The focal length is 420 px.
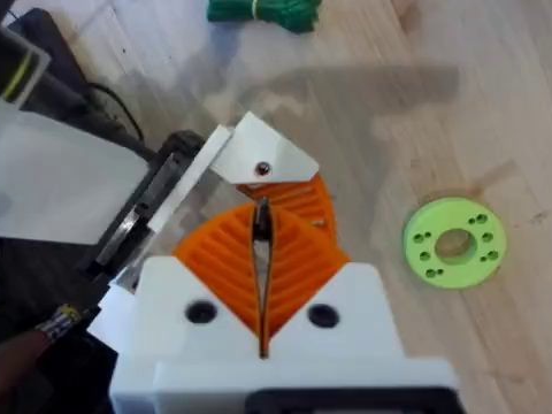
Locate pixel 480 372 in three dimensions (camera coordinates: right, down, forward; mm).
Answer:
(213, 173, 457)

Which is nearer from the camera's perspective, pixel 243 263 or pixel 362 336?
pixel 362 336

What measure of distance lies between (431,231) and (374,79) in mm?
151

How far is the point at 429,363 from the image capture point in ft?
0.327

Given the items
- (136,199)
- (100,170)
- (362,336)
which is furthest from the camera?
(136,199)

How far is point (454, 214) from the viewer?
39.8cm

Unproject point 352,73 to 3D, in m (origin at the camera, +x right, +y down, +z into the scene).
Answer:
(0.070, -0.123, 0.390)

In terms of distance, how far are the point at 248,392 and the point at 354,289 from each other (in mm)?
49

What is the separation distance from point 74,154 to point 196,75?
247mm

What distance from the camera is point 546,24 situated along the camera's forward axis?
36.5 cm

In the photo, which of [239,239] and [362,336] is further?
[239,239]

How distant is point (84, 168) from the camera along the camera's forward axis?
18.8 cm

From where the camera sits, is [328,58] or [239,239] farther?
[328,58]

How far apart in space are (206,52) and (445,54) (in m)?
0.217

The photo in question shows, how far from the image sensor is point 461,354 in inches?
17.87

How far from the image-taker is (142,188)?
0.735 feet

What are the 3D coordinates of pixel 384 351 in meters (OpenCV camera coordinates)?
(0.026, 0.035, 0.106)

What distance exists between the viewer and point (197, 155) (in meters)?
0.229

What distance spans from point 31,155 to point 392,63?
0.320 meters

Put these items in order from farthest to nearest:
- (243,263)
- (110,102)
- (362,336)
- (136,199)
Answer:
(110,102)
(136,199)
(243,263)
(362,336)

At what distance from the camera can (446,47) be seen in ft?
1.237

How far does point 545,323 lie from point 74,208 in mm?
451

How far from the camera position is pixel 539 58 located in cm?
37.3
